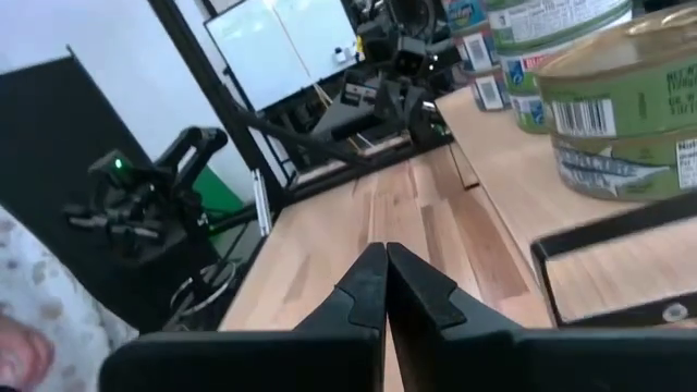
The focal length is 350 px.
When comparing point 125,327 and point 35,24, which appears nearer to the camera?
point 125,327

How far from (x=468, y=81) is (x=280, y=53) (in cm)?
344.9

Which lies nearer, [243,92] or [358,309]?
[358,309]

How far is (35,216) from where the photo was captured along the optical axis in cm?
186.4

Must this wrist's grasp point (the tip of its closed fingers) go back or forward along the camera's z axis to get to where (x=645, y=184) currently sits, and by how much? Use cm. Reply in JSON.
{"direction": "forward", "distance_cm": 4.6}

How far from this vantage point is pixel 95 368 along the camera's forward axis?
1869mm

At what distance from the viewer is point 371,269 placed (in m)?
0.084

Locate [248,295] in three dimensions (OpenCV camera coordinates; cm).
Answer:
(-16.5, 15.2, 54.6)

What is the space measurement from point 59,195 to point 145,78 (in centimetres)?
130.3

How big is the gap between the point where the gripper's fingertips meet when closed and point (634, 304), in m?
0.090

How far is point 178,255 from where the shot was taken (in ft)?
8.077

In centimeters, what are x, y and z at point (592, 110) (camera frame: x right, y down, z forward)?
(10.3, -3.8, 15.2)

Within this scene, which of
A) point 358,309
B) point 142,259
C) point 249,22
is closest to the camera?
point 358,309

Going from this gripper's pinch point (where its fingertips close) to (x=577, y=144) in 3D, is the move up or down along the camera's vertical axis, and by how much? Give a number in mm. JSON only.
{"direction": "up", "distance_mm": 44}

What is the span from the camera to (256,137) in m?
0.789

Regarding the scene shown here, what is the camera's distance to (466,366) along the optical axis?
1.87 inches

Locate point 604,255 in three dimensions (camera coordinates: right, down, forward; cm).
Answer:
(10.4, 2.4, 14.5)

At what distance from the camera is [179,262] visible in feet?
8.068

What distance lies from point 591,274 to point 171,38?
76.7 cm

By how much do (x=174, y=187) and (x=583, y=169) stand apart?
85.1cm

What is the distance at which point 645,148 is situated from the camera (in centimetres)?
14.7

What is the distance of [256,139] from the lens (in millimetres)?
786

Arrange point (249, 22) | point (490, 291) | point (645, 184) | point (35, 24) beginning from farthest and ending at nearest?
point (249, 22) > point (35, 24) > point (490, 291) > point (645, 184)

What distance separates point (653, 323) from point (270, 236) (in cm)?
65.6

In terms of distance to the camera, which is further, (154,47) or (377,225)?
(154,47)

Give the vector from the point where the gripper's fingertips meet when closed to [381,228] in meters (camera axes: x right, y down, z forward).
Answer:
(0.030, 0.029, 0.442)

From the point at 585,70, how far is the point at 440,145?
1.960 ft
